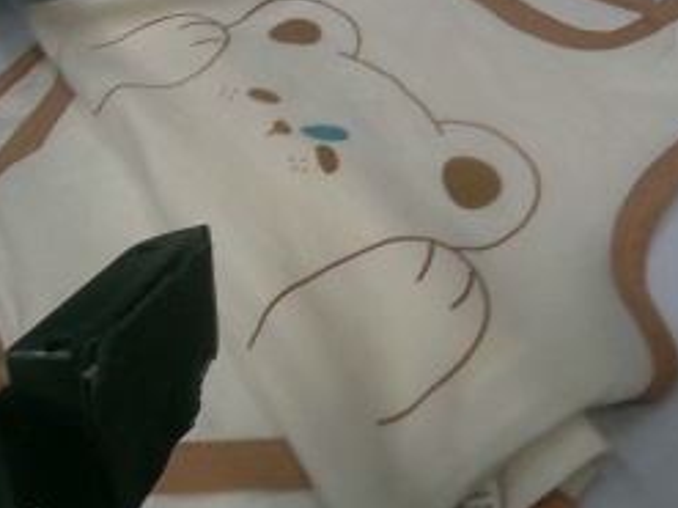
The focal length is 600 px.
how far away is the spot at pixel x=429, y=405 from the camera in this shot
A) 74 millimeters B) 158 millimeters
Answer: B) 158 millimeters
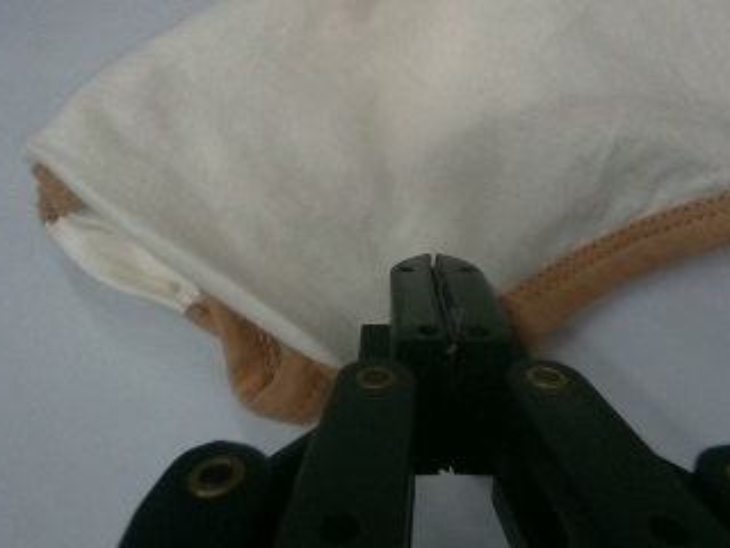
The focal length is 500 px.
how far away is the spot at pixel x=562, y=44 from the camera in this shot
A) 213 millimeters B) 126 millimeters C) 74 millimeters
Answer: B) 126 millimeters
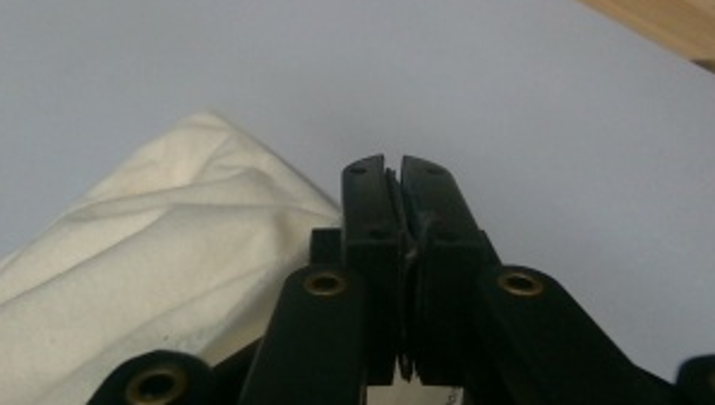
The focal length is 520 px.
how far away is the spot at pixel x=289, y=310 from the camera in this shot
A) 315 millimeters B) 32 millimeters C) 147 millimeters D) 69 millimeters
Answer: D) 69 millimeters
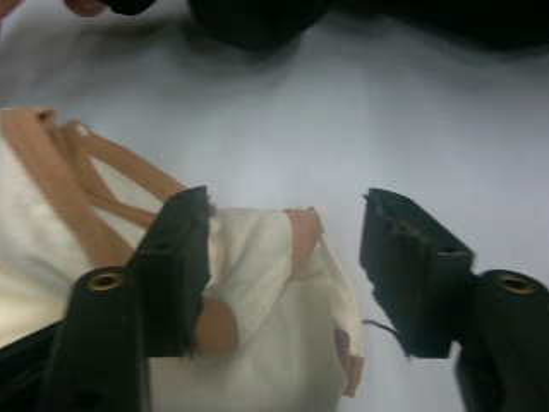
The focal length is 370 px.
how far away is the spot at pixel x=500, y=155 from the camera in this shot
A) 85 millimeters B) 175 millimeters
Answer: B) 175 millimeters
